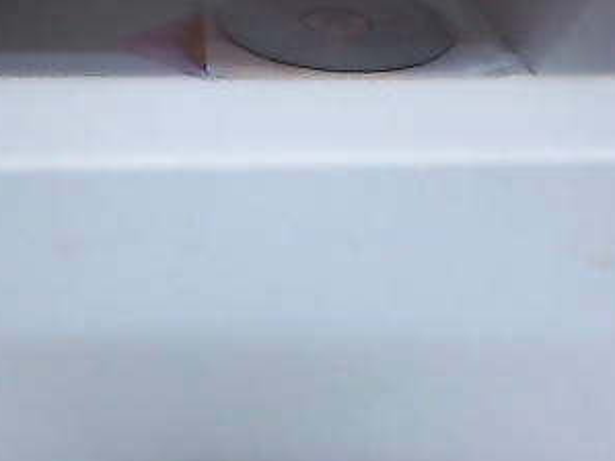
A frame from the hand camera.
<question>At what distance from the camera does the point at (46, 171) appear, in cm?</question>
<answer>About 8.9 cm</answer>
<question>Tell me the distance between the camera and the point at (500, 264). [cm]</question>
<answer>About 9.9 cm</answer>
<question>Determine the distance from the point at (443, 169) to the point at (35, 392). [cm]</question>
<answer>About 4.9 cm</answer>
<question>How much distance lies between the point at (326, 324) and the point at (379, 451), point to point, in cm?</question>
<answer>About 1.9 cm</answer>
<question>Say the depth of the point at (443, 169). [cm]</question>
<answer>About 9.3 cm</answer>
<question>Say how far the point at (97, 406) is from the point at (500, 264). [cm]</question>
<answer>About 4.6 cm</answer>
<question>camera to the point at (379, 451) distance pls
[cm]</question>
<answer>About 11.0 cm</answer>
